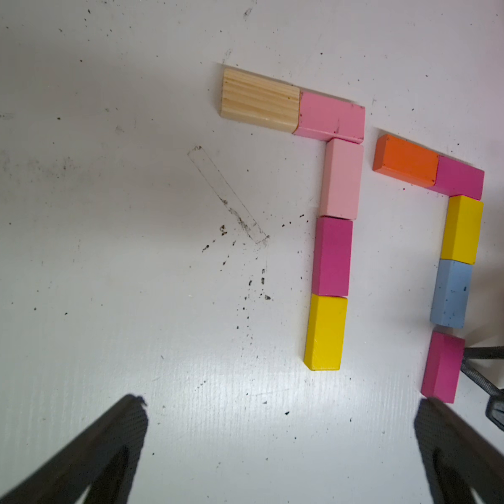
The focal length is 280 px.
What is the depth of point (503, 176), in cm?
31.1
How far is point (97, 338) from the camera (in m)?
0.196
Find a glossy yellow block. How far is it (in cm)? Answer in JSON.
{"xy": [461, 229], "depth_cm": 27.5}
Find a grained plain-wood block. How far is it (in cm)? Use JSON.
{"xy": [259, 106], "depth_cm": 21.4}
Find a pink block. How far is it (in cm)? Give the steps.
Position in the image: (333, 118)
Opposite edges: (299, 112), (364, 126)
Span in pixels = sqrt((364 - 299)^2 + (126 - 112)^2) = 66 px
True span: about 5.8 cm
Distance = focal length * true span / span in pixels = 280 * 5.8 / 66 = 24.6 cm
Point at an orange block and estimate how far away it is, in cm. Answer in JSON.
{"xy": [406, 160], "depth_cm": 25.4}
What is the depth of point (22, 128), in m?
0.182
